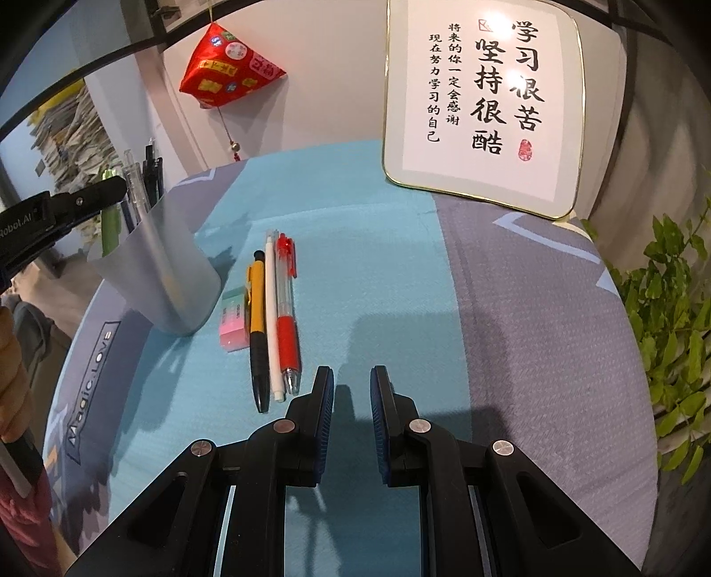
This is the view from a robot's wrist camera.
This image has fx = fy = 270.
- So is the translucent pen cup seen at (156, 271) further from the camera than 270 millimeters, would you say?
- no
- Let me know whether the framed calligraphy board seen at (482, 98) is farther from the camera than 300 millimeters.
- no
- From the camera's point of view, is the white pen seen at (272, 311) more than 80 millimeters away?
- yes
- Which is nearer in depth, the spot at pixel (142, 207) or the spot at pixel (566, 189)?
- the spot at pixel (142, 207)
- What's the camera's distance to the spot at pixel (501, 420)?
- 122 millimeters
